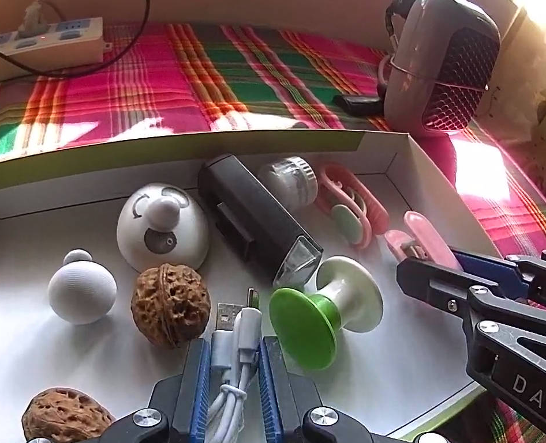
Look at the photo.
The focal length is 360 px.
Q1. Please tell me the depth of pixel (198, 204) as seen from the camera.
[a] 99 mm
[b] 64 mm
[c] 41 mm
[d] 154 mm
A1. d

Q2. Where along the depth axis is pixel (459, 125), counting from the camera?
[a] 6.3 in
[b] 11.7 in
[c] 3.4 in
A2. b

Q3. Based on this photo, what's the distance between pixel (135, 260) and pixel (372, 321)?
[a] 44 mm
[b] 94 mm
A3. b

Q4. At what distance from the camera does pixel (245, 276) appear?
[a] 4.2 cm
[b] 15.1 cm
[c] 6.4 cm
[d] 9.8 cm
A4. b

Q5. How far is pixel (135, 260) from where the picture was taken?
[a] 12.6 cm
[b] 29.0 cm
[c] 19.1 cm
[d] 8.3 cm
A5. a

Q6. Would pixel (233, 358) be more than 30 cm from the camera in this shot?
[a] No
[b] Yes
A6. a

